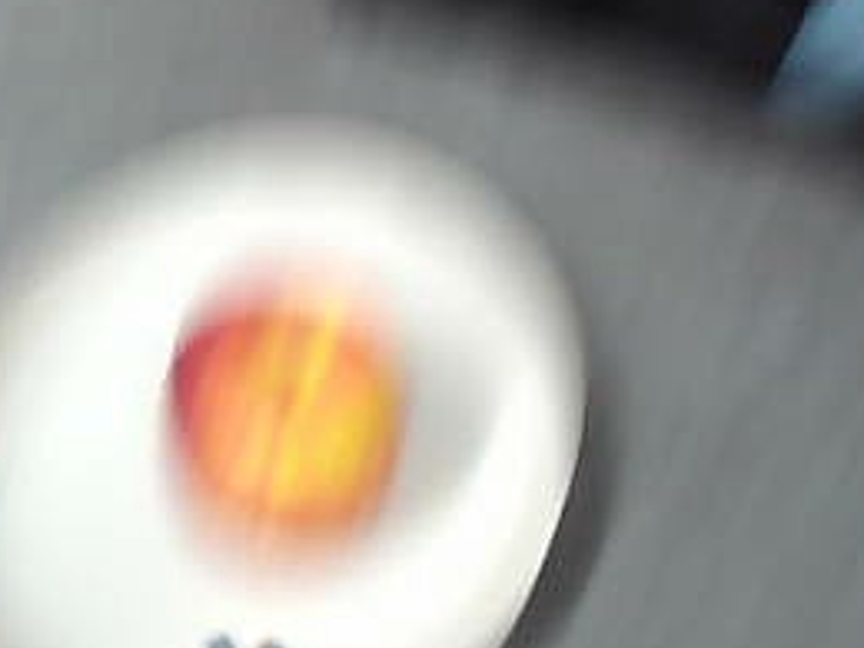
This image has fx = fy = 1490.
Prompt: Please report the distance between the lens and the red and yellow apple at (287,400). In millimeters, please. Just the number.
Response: 402

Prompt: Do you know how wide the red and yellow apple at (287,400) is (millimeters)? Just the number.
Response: 62

